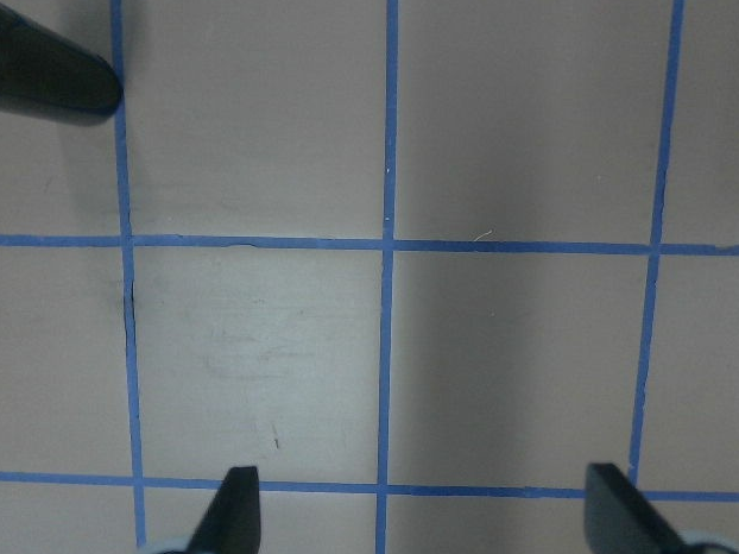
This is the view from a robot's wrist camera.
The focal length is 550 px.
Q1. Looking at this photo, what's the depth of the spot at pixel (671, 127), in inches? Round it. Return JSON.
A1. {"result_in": 19}

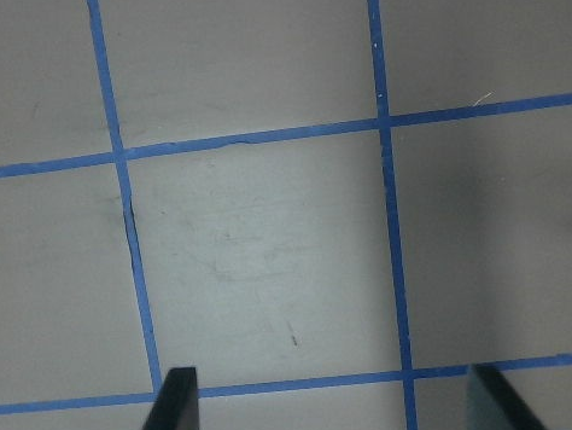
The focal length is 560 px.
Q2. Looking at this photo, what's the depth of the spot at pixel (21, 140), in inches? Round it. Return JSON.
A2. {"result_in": 20}

